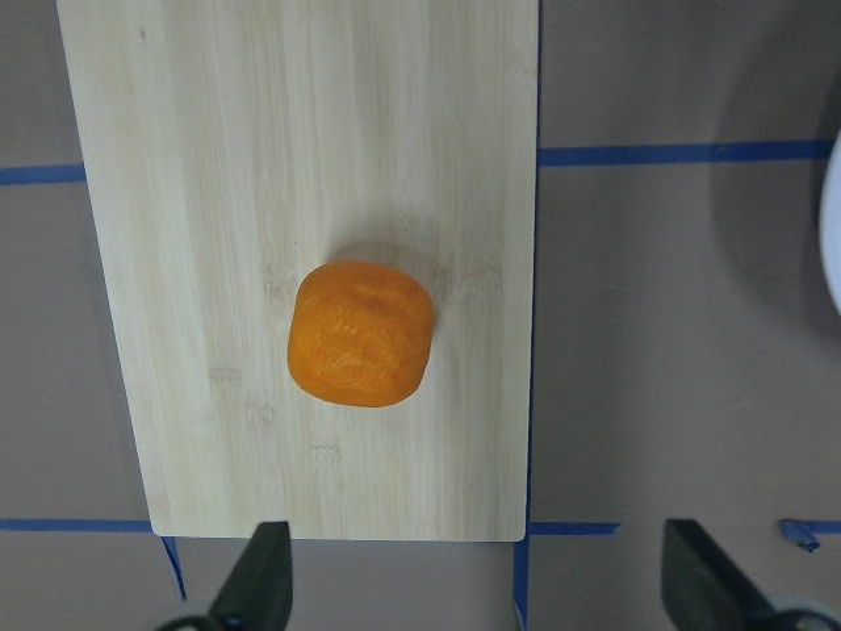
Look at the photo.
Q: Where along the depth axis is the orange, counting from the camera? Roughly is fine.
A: approx. 28 centimeters
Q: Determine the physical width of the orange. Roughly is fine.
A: approx. 7 centimeters
